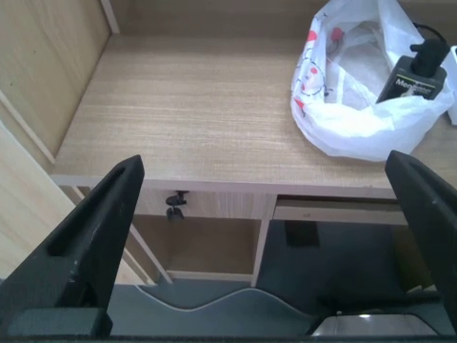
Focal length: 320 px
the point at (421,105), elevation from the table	3.5 inches
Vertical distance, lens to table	14.2 inches
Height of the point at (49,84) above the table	2.5 inches
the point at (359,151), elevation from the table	1.3 inches
